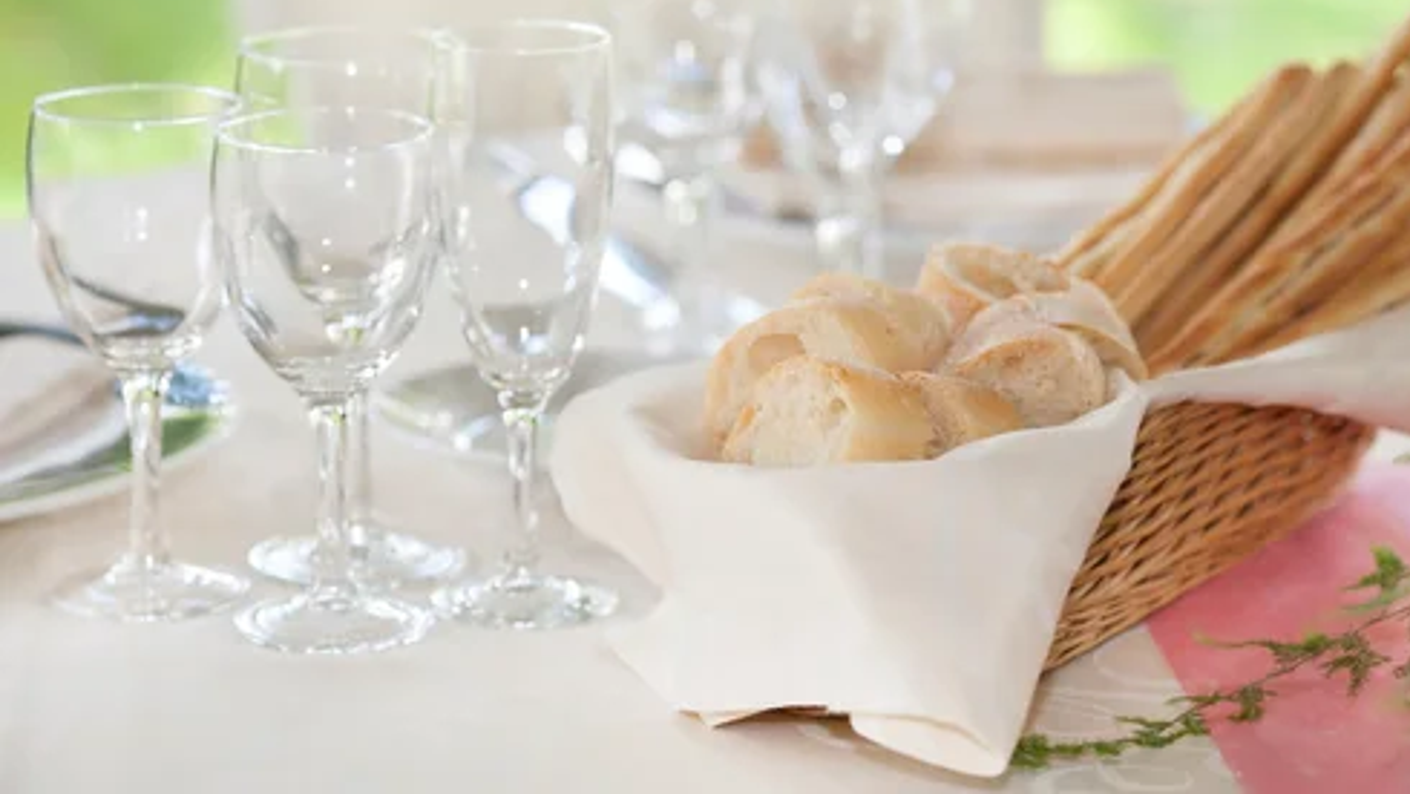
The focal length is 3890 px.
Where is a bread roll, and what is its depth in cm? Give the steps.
Pixel: (804, 338)
Edges: (709, 381), (910, 332)
Apparent size = sqrt((910 - 709)**2 + (381 - 332)**2) = 207 px
True size ~ 6.2 cm
Distance = focal length * true size / apparent size = 3890 * 6.2 / 207 = 116.5 cm
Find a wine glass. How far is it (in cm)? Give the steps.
Pixel: (525, 263)
Edges: (525, 625), (530, 21)
Apparent size = sqrt((530 - 525)**2 + (625 - 21)**2) = 604 px
True size ~ 18.6 cm
Distance = focal length * true size / apparent size = 3890 * 18.6 / 604 = 119.8 cm
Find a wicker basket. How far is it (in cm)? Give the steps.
Pixel: (1201, 507)
Edges: (1045, 663), (1325, 415)
Apparent size = sqrt((1325 - 1045)**2 + (663 - 415)**2) = 374 px
True size ~ 11.6 cm
Distance = focal length * true size / apparent size = 3890 * 11.6 / 374 = 120.7 cm
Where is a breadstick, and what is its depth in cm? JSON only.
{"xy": [1353, 220], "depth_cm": 131.5}
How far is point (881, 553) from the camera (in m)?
1.091
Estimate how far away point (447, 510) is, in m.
1.308
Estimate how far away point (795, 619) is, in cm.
109.9
